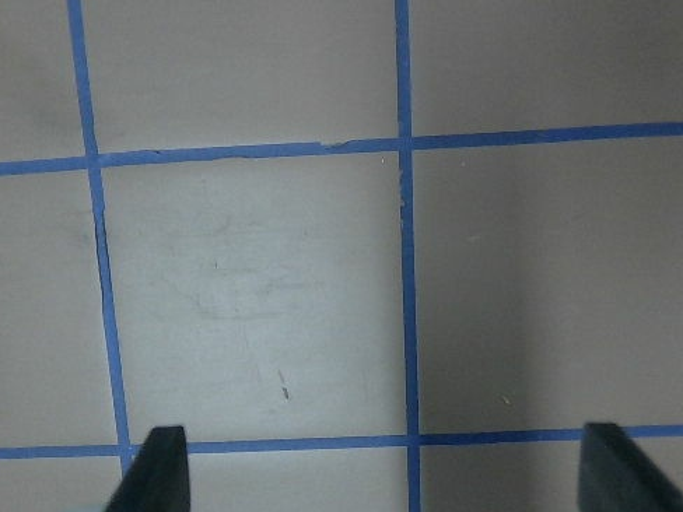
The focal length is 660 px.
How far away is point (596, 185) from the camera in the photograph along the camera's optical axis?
49.6 centimetres

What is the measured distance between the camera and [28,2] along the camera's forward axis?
0.486 meters

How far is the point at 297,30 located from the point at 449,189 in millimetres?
163

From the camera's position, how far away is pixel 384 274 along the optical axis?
0.509m

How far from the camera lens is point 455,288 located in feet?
1.671

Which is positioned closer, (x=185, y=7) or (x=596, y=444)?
(x=596, y=444)

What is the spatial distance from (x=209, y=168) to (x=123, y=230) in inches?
3.27

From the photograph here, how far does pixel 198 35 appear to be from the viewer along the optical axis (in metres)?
0.487

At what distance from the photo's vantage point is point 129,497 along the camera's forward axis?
0.112 meters

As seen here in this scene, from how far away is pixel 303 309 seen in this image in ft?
1.689

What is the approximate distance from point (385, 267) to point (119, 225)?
0.209 meters

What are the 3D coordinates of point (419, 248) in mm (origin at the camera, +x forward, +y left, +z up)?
(506, -60, 6)

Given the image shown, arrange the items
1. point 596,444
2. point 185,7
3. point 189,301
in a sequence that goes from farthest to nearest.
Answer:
point 189,301
point 185,7
point 596,444

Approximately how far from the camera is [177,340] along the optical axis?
1.709ft

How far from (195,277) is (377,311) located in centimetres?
14.5

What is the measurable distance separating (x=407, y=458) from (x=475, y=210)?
0.208 meters

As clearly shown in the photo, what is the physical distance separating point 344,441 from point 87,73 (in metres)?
0.349

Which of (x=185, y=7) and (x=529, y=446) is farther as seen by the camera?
(x=529, y=446)

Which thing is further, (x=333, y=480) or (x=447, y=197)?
(x=333, y=480)

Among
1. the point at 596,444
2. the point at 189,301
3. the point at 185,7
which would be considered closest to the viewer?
the point at 596,444

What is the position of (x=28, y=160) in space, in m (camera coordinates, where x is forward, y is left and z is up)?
(0.503, 0.240, 0.074)

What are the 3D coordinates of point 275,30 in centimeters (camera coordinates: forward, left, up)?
(48.5, 4.9, 16.6)

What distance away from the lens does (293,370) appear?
52.2 cm
